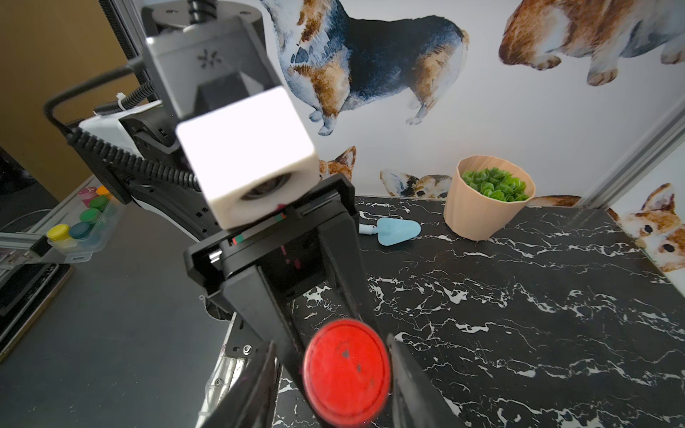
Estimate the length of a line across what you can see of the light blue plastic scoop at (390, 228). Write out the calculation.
Actual size ≈ 5.9 cm
Edges: (390, 217), (390, 245)
Size in pixels = 245 - 217 = 28 px
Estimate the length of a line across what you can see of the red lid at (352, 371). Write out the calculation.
Actual size ≈ 3.1 cm
Edges: (303, 380), (389, 366)
Size in pixels = sqrt((389 - 303)^2 + (380 - 366)^2) = 87 px
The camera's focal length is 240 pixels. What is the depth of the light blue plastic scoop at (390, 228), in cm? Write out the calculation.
Depth = focal length * actual size / size in pixels = 240 * 5.9 / 28 = 50.6 cm
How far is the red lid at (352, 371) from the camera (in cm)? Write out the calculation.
Depth = focal length * actual size / size in pixels = 240 * 3.1 / 87 = 8.6 cm
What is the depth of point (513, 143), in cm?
51.9
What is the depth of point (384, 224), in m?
0.517
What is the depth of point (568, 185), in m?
0.576
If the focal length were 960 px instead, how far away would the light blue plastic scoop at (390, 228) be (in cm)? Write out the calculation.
Depth = focal length * actual size / size in pixels = 960 * 5.9 / 28 = 202.3 cm
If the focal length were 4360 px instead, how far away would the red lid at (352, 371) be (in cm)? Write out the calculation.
Depth = focal length * actual size / size in pixels = 4360 * 3.1 / 87 = 155.4 cm
